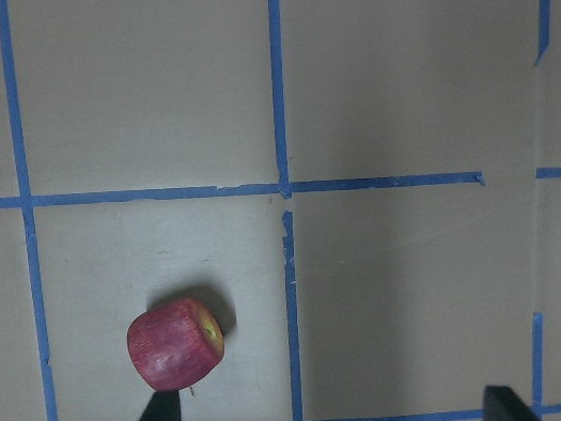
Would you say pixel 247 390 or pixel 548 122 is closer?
pixel 548 122

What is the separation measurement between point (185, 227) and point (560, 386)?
39.7cm

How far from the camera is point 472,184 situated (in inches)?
17.73

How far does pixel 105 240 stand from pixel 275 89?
208 millimetres

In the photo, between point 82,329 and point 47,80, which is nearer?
point 47,80

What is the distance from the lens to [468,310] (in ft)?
1.532

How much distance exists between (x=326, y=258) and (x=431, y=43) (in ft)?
0.699

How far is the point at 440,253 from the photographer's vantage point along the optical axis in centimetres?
45.9

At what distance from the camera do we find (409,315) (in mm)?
468

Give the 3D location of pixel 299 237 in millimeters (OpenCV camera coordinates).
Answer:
(18, 25, 458)

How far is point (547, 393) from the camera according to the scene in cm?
47.9

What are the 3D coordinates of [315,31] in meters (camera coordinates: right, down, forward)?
(0.031, -0.156, 0.433)

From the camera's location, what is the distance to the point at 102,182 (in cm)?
45.1

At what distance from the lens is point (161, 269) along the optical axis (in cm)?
46.3

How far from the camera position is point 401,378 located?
47.7 cm

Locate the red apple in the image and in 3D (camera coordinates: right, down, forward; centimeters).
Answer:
(175,343), at (-8.9, 11.4, 42.3)

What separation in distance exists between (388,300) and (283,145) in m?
0.176
